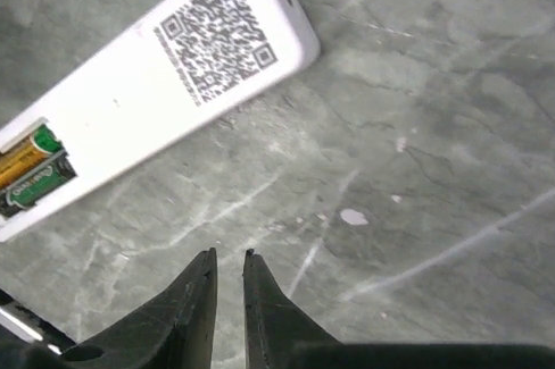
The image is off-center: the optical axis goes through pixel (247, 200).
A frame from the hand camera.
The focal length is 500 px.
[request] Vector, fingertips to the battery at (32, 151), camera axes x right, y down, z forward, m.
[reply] [-0.071, -0.036, 0.025]
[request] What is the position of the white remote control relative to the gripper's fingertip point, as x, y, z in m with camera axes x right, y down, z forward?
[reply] [-0.001, -0.062, -0.017]
